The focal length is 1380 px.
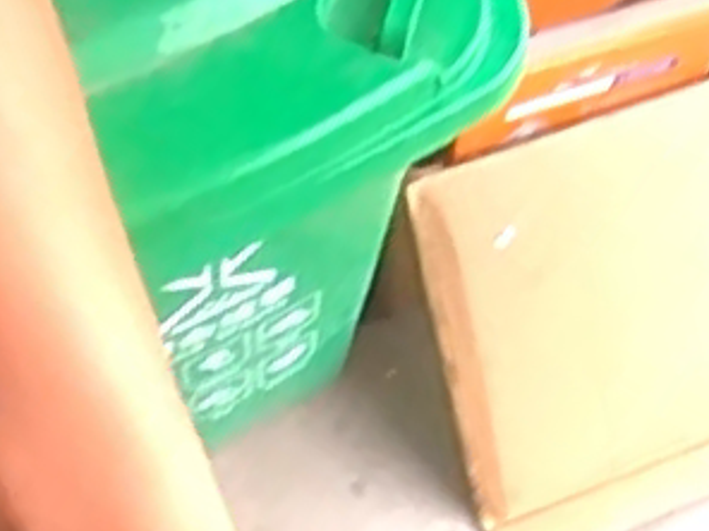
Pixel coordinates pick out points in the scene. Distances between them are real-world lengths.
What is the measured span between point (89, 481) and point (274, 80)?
12.73 inches

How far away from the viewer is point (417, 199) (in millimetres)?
857

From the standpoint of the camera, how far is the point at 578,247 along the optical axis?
893 millimetres

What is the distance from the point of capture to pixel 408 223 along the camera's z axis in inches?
34.12

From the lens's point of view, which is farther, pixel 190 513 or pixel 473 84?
pixel 473 84

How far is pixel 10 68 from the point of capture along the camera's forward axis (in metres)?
0.309

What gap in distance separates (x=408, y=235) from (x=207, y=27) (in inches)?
12.80

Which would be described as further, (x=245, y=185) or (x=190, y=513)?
(x=245, y=185)

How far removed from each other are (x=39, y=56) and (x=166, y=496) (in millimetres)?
110

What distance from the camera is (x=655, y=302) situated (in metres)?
0.914

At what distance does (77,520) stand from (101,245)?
2.51 inches

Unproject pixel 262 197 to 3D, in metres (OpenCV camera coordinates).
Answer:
(-0.038, -0.028, 0.566)

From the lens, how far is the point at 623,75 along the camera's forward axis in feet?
2.789

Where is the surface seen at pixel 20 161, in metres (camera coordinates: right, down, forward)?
(-0.072, -0.023, 0.300)

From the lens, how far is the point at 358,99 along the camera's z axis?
0.565m

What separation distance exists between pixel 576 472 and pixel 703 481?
0.097 metres

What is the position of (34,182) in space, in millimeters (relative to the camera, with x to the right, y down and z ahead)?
(-69, -18, 300)

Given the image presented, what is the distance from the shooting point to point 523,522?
93.8cm

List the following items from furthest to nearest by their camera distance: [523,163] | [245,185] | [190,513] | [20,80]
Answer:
[523,163]
[245,185]
[20,80]
[190,513]

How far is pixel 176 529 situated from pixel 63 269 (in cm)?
6.1

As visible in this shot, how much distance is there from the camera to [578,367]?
90.6 centimetres

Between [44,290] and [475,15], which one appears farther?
[475,15]

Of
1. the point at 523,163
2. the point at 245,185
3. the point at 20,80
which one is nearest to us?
the point at 20,80
